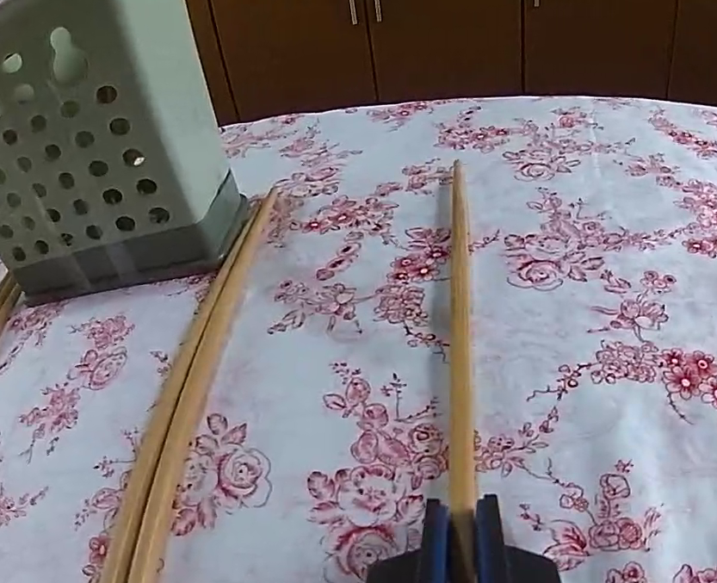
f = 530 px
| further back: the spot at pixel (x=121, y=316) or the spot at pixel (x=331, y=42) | the spot at pixel (x=331, y=42) |
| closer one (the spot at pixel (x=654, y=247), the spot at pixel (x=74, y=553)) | the spot at pixel (x=74, y=553) |
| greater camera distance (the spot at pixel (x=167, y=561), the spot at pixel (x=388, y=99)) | the spot at pixel (x=388, y=99) |
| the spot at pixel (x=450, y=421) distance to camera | 142 millimeters |
